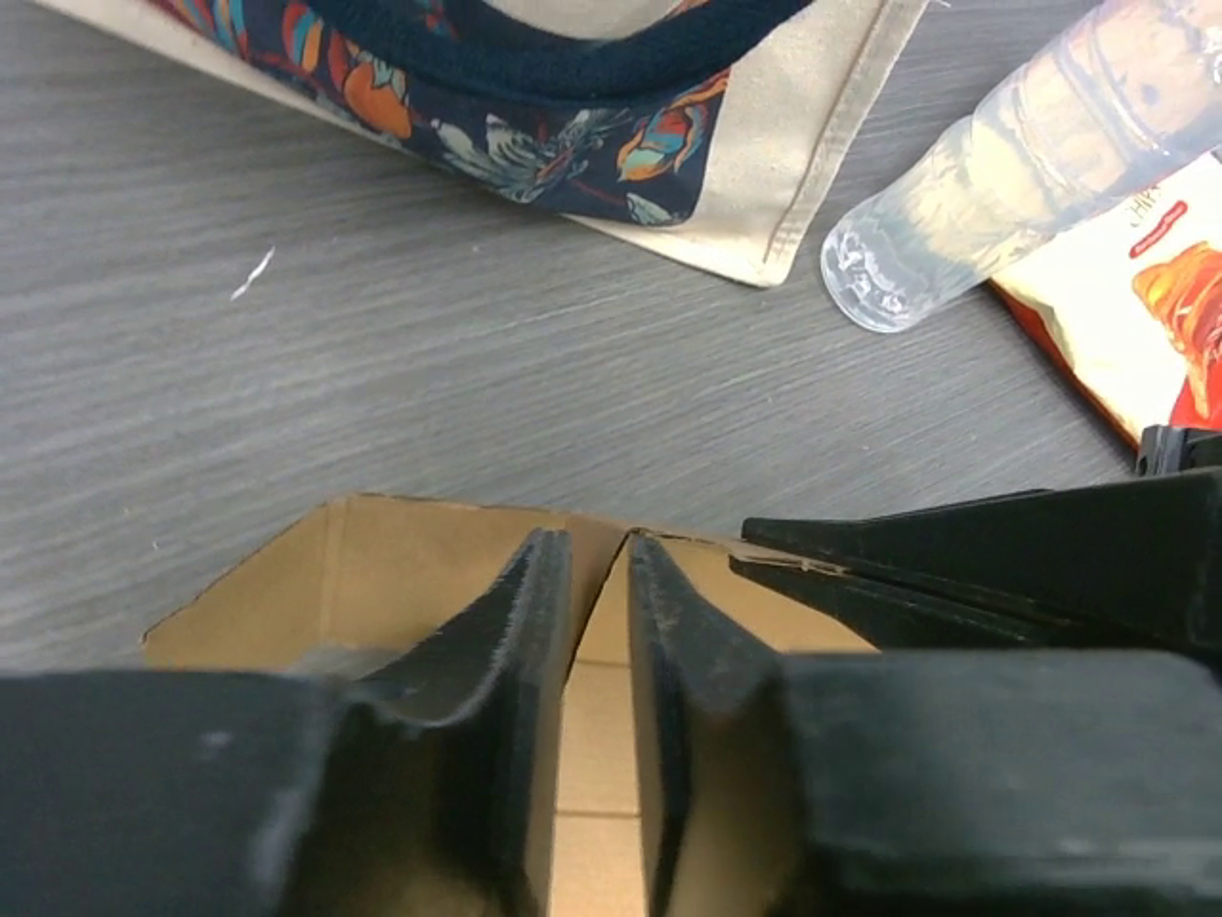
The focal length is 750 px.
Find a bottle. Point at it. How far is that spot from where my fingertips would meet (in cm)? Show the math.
Where the fingertips would meet: pixel (595, 554), depth ≈ 14.9 cm
Bottle: pixel (1114, 106), depth ≈ 24.5 cm
Ahead = object depth - fingertip depth = 24.5 - 14.9 = 9.6 cm
Right of the fingertips ≈ 16.9 cm
Down from the fingertips ≈ -13.6 cm
Total distance = √(ahead² + right² + down²) = √(9.6² + 16.9² + (-13.6)²) = 23.7 cm
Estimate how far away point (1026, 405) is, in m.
0.396
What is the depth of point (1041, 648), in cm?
11.8
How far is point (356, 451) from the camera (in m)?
0.262
